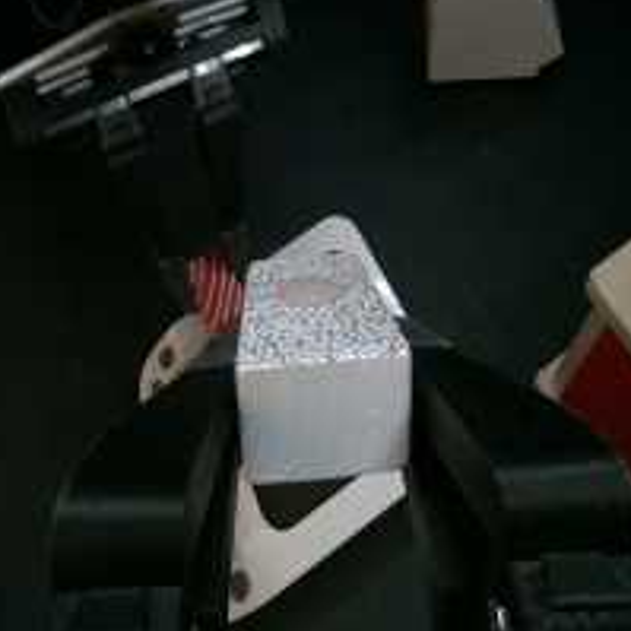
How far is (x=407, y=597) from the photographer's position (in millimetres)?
303

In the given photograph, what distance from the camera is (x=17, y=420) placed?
37.1cm

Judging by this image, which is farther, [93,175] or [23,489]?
[93,175]

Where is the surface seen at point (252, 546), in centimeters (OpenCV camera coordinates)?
(-3.9, 10.7, 31.1)

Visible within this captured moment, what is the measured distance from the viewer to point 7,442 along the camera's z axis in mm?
367

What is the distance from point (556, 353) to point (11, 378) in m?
0.41

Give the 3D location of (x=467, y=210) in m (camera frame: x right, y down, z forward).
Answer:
(0.114, -0.059, 0.379)

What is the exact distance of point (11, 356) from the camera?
390mm

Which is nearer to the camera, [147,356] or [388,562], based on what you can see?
[388,562]

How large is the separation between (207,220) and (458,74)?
226mm

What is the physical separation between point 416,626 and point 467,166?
24.8cm

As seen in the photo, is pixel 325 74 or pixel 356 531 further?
pixel 325 74

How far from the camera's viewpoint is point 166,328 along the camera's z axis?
38.3cm

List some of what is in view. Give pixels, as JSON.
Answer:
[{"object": "white speckled cube", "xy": [318, 356]}]

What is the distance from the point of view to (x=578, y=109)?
15.56 inches

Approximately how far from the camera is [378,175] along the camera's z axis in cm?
39.8

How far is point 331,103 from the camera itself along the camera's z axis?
430 mm

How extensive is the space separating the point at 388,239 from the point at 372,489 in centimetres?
14.1
